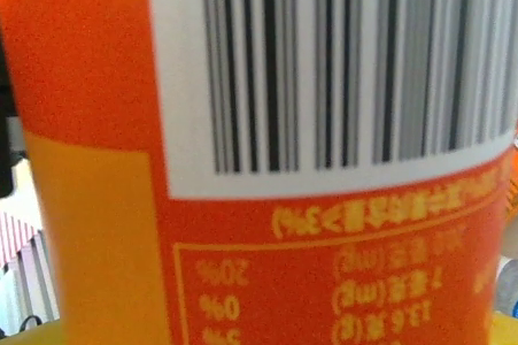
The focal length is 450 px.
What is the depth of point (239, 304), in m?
0.045
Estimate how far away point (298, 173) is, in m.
0.043
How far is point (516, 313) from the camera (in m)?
0.259
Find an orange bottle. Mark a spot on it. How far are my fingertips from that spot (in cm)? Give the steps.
Where the fingertips would meet: at (282, 324), depth ≈ 9.3 cm
Orange bottle: at (265, 73), depth ≈ 4.1 cm
Forward = object depth − fingertip depth = 4.1 − 9.3 = -5.2 cm
Right of the fingertips ≈ -0.2 cm
Down from the fingertips ≈ -4.2 cm
Straight-line distance = √(forward² + right² + down²) = √((-5.2)² + (-0.2)² + (-4.2)²) = 6.7 cm
